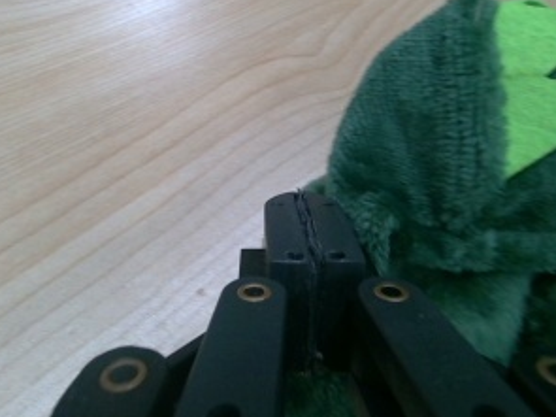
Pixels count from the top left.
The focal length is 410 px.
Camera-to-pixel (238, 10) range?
Pixel (238, 10) sits about 218 mm away.
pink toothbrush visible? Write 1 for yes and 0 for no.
0
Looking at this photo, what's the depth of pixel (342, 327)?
It's 82 mm away.
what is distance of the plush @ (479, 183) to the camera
Somewhere near 93 mm.
